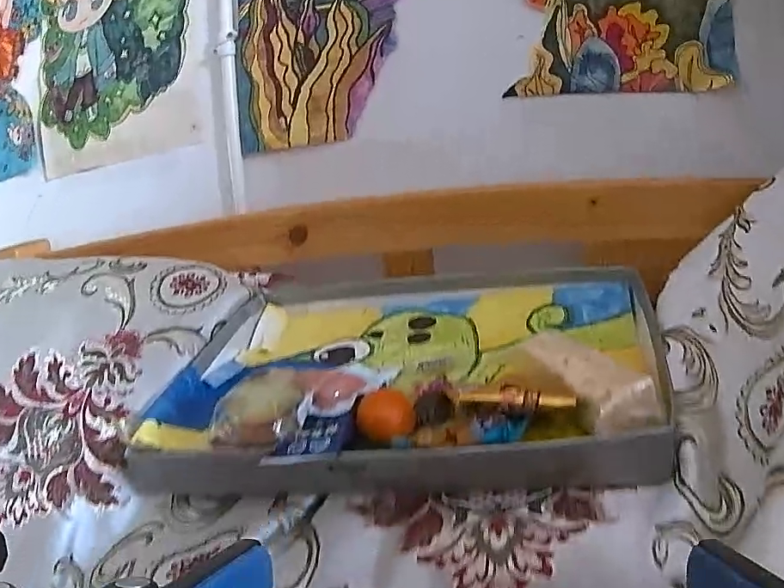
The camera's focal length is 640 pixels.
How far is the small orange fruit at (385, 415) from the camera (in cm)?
38.4
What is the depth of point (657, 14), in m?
0.547
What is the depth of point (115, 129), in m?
0.651
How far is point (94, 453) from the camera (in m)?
0.411
